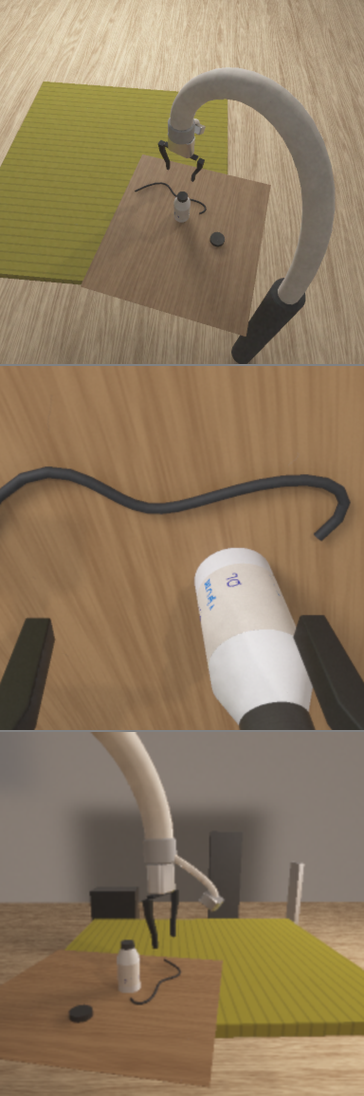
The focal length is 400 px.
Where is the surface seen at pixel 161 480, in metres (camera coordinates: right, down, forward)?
(-0.011, -0.036, 0.207)

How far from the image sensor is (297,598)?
26.5 cm

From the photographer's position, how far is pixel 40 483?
202 millimetres

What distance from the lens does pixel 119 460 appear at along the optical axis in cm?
19.9

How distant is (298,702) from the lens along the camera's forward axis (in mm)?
170

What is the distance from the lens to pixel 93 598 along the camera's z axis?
0.827 feet

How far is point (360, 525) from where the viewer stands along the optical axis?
0.770ft

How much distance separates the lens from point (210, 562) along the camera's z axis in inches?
9.25

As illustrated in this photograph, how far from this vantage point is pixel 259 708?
16.6 cm

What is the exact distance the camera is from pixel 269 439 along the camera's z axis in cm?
20.0
